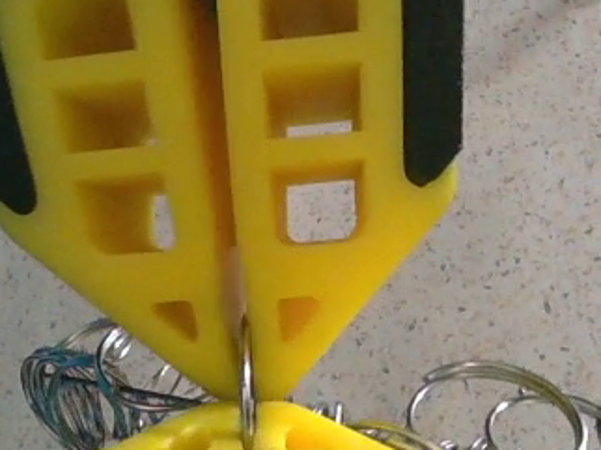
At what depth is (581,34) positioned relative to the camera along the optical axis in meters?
0.385

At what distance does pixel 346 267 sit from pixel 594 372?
28.3 cm

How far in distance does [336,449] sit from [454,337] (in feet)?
0.906

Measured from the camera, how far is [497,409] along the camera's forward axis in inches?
12.87

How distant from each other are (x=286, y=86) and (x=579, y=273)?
29.9 centimetres

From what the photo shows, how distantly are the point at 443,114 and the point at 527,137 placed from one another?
0.311 meters

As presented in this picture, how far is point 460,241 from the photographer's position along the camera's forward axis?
0.360 meters

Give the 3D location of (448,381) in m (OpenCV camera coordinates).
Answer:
(0.066, 0.070, 0.341)

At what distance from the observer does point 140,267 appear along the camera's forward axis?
0.085 meters

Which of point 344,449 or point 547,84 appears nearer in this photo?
point 344,449

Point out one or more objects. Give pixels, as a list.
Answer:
- keyring (245,396)

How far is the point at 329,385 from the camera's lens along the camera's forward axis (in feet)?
1.142

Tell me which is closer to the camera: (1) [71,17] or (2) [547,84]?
(1) [71,17]

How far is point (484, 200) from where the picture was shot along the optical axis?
365 mm

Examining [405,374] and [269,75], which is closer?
[269,75]

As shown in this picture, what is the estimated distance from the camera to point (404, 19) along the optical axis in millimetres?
74

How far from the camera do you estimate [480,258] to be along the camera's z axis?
35.6 cm

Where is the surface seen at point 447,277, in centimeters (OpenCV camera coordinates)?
(6.9, 2.4, 35.6)
